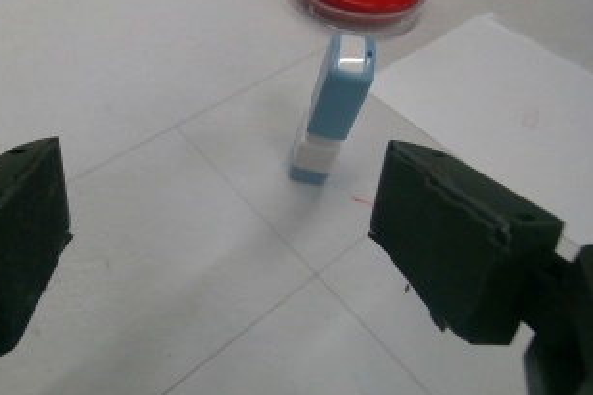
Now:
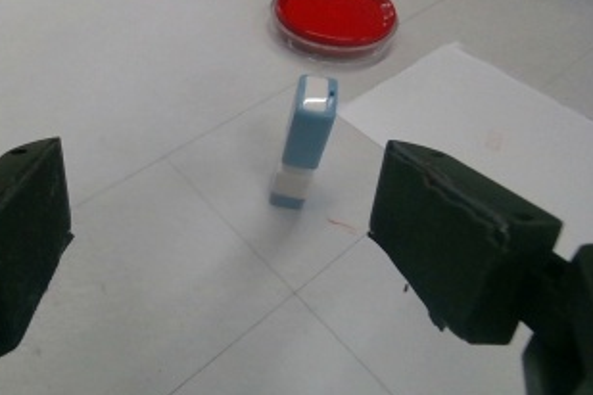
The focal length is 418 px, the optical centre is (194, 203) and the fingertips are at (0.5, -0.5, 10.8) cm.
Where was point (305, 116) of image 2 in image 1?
[339, 78]
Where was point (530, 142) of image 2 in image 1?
[570, 121]
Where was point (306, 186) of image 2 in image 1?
[332, 160]
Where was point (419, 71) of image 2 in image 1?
[450, 43]
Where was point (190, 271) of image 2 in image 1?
[203, 248]
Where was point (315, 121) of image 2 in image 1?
[350, 85]
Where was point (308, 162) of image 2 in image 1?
[336, 131]
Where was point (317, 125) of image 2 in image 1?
[352, 89]
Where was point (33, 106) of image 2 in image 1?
[35, 71]
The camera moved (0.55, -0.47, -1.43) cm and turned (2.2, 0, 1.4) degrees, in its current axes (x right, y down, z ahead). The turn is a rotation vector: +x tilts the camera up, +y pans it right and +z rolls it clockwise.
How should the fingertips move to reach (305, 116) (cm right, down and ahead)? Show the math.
Match in image 1: (339, 78)
Lens distortion: small
Corrected for the turn = (339, 78) rotated by (-2.2, 0, -1.4) degrees = (335, 92)
Parallax in x = 335 - 305 = 30 px
Pixels from centre = 335 - 194 = 141 px
Depth = (focal length · move right - pixels from centre · move ahead) / parallax = (418 · 0.55 - 141 · (-1.43)) / 30 = (229.9 - (-201.63)) / 30 = 431.53 / 30 = 14.4 cm
Right of the camera = (x - centre x) · depth / focal length = (305 - 194) · 14.4 / 418 = 3.8 cm
Down from the camera = (y - centre y) · depth / focal length = (116 - 203) · 14.4 / 418 = -3.0 cm
From the fingertips = (right, down, depth) - fingertips = (3.8, -3.0, 14.4) - (0.5, -0.5, 10.8) = (3.3, -2.5, 3.6) cm
If I closed now, would that point be between the fingertips? no
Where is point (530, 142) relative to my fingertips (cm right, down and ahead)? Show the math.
Match in image 1: (570, 121)
Lens distortion: small
Corrected for the turn = (570, 121) rotated by (-2.2, 0, -1.4) degrees = (565, 128)
Parallax in x = 565 - 530 = 35 px
Pixels from centre = 565 - 194 = 371 px
Depth = (focal length · move right - pixels from centre · move ahead) / parallax = (418 · 0.55 - 371 · (-1.43)) / 35 = (229.9 - (-530.53)) / 35 = 760.43 / 35 = 21.7 cm
Right of the camera ≈ 17.7 cm
Down from the camera ≈ -3.2 cm
From the fingertips = (right, down, depth) - fingertips = (17.7, -3.2, 21.7) - (0.5, -0.5, 10.8) = (17.2, -2.7, 10.9) cm
If I closed now, would that point be between the fingertips? no
